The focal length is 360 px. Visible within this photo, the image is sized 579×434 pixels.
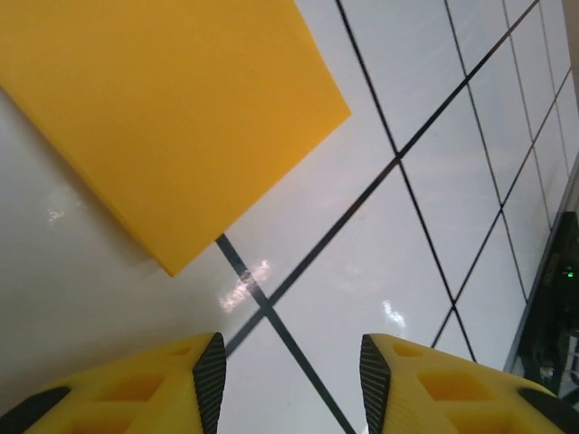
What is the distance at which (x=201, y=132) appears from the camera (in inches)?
3.81

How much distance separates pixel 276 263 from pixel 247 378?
0.125ft

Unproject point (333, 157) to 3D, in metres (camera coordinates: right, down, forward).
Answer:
(0.018, -0.024, 0.143)

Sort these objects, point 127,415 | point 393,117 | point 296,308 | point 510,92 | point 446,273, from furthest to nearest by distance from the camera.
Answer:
point 510,92 > point 446,273 > point 393,117 > point 296,308 > point 127,415

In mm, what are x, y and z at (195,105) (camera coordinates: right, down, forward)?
(-25, -31, 96)

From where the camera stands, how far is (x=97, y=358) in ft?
0.283

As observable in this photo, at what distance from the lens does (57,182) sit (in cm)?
8.1

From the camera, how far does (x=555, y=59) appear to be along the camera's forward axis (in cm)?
37.1

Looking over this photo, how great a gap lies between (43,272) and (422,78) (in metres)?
0.188

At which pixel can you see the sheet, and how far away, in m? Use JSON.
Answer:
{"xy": [172, 127], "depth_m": 0.092}

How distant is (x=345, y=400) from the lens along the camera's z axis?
146 millimetres

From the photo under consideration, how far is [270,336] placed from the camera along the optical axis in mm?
121

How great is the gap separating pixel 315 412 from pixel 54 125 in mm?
126

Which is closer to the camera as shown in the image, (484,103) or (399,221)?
(399,221)

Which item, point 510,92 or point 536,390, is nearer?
point 536,390

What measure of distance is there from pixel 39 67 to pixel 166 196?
3.7 cm

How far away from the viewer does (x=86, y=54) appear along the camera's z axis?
0.079 m

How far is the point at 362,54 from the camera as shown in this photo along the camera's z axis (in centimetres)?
15.6
